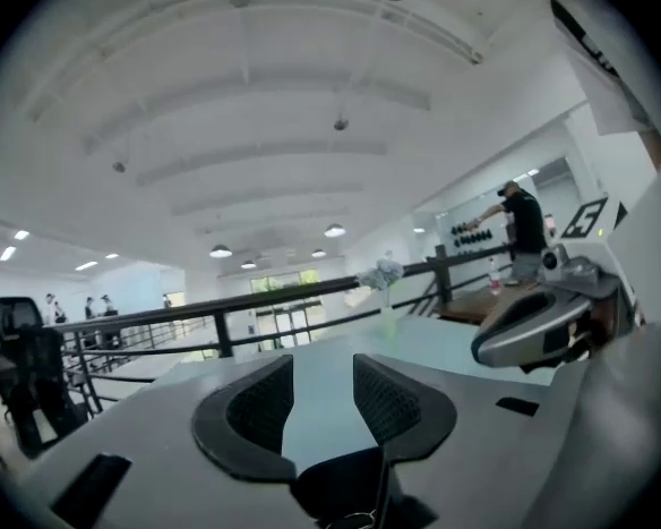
Say the depth of the spot at <331, 212>. Give it in feet. A rough figure will do.

18 ft

Say which is nearer to the lens: the spot at <308, 177> or the spot at <245, 175>.

the spot at <245, 175>

From the camera, how far is the spot at <384, 288>? Give it in feet. A rough figure will do.

2 ft

